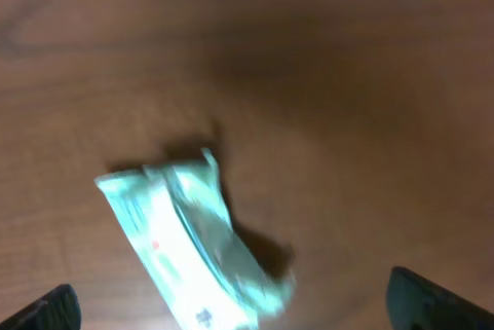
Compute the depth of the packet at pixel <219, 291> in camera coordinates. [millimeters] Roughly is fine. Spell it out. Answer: two hundred sixteen millimetres
